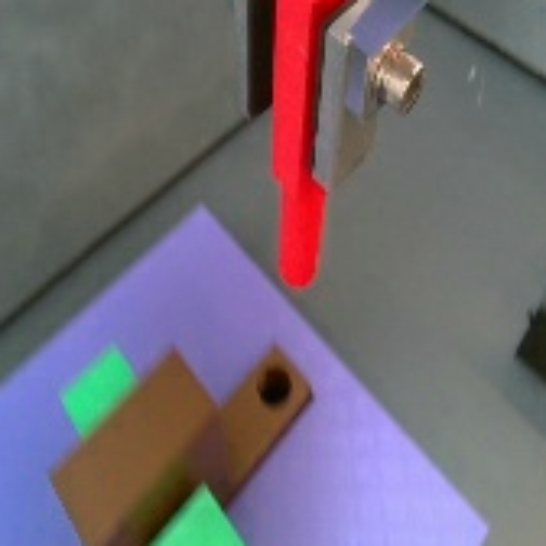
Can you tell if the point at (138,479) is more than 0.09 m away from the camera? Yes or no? Yes
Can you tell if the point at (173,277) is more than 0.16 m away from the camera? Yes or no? Yes
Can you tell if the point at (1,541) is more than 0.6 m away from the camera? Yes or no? No
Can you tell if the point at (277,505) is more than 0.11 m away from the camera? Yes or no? Yes
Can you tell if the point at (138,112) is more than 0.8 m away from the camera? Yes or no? No
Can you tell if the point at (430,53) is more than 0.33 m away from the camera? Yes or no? Yes
